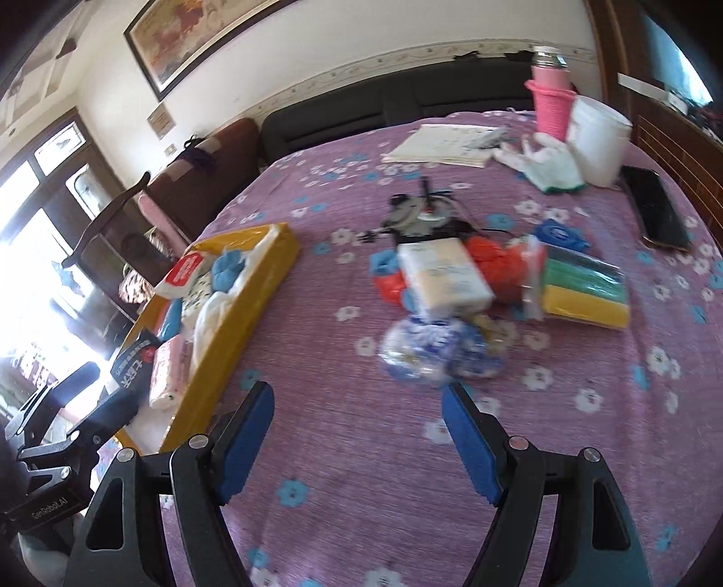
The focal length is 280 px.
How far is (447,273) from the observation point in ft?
0.583

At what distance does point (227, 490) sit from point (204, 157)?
5.512ft

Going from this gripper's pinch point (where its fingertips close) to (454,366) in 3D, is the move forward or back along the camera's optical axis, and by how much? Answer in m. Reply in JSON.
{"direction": "forward", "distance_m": 0.038}

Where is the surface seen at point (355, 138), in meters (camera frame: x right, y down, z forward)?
(-0.003, -0.435, 0.597)

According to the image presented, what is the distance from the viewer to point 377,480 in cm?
15.4

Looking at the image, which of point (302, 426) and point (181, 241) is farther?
point (181, 241)

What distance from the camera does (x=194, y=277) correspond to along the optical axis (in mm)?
350

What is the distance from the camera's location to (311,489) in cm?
16.1

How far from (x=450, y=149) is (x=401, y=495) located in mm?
484

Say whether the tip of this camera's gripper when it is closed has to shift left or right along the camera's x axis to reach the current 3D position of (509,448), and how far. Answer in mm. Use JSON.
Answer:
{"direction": "right", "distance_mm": 45}

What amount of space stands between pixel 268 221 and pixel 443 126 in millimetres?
401

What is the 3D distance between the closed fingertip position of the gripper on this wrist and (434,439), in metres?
0.072

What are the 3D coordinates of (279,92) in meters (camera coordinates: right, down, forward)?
(-0.513, -1.452, 1.358)

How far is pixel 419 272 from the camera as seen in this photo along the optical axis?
183 mm

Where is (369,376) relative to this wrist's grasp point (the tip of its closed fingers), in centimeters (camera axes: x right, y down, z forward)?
(0.8, 1.2, 7.5)

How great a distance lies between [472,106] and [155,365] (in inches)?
60.06

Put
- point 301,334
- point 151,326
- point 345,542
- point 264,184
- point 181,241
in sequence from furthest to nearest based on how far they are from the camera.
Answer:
point 181,241 > point 264,184 > point 151,326 > point 301,334 > point 345,542

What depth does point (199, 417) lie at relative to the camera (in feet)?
0.690

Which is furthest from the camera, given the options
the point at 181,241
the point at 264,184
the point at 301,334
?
the point at 181,241

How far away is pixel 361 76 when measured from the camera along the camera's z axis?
3.939ft

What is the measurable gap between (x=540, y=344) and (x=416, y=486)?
13.0cm

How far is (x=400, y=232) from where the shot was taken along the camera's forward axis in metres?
0.216

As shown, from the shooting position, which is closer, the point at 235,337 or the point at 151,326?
the point at 235,337

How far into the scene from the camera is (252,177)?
1541 mm

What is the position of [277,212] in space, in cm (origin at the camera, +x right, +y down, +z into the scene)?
(-14.1, -17.8, 45.9)

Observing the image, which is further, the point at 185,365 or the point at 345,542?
the point at 185,365

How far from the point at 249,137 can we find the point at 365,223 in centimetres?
175.5
